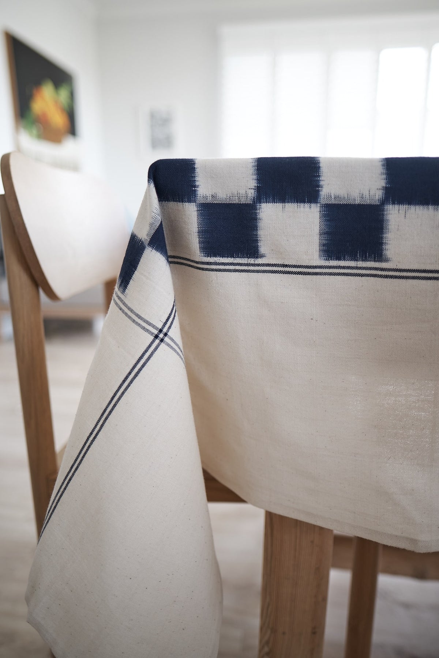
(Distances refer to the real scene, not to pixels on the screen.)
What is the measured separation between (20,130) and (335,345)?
10.8 ft

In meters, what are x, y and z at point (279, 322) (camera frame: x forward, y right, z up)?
(0.39, 0.05, 0.01)

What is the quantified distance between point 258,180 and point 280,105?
4033mm

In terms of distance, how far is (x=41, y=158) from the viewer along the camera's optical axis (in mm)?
3281

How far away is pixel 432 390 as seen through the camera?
380 millimetres

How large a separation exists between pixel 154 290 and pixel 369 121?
4.10 meters

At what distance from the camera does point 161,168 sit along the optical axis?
0.37 m

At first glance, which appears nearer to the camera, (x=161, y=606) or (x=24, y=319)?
(x=161, y=606)

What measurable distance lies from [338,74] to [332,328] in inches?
163

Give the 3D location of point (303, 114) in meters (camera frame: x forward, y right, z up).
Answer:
(3.88, 0.74, 1.89)

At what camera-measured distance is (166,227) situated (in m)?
0.39

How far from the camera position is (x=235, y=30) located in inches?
149

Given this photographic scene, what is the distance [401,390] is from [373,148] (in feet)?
13.2

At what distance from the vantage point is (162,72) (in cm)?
404

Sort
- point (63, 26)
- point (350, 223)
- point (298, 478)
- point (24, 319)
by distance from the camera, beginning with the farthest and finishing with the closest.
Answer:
point (63, 26) → point (24, 319) → point (298, 478) → point (350, 223)

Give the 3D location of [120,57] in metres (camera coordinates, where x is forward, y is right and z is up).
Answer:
(4.07, -0.92, 2.52)

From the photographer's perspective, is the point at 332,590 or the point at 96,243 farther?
the point at 332,590

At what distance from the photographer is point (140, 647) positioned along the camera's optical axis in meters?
0.39

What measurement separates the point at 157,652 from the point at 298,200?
42cm

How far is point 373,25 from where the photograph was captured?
3656 millimetres

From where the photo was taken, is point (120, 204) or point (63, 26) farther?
point (63, 26)

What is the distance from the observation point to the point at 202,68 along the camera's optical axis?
396 centimetres

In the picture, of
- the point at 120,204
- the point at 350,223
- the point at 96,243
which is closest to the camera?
the point at 350,223
